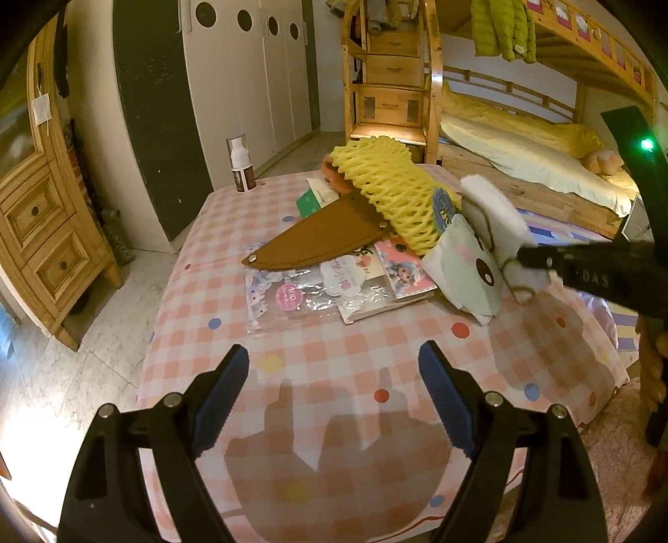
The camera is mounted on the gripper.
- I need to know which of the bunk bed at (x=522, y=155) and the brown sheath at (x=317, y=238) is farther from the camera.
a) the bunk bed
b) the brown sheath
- a) the bunk bed
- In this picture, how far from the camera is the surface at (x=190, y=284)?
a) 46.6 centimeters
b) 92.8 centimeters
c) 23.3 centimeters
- c) 23.3 centimeters
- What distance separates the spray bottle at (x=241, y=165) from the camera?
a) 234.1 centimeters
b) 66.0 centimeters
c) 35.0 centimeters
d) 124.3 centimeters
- c) 35.0 centimeters
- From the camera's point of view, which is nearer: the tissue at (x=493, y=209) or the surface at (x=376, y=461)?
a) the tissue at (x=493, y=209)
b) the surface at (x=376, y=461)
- b) the surface at (x=376, y=461)
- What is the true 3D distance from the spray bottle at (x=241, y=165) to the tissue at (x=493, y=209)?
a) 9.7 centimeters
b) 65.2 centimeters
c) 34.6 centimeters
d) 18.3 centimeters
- c) 34.6 centimeters
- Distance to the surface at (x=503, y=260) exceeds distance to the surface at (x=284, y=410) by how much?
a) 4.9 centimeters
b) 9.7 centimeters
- a) 4.9 centimeters
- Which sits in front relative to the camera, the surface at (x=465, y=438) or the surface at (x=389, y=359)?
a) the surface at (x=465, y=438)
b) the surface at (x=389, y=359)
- a) the surface at (x=465, y=438)
